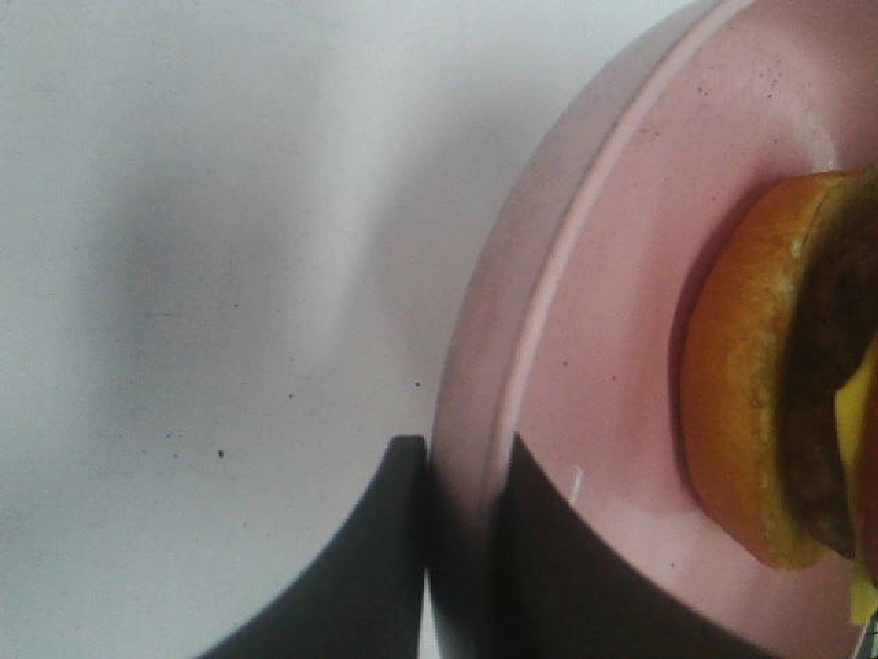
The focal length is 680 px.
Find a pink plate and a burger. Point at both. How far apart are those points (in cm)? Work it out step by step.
Pink plate: at (742, 95), depth ≈ 15.0 cm
Burger: at (778, 390), depth ≈ 14.6 cm
Gap across the image ≈ 6.4 cm
Depth gap = 15.0 − 14.6 = 0.4 cm
Total distance = √(gap across the image² + depth gap²) = √(6.4² + 0.4²) = 6.4 cm
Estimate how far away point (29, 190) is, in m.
0.150
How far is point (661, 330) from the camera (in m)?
0.158
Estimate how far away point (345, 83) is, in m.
0.195
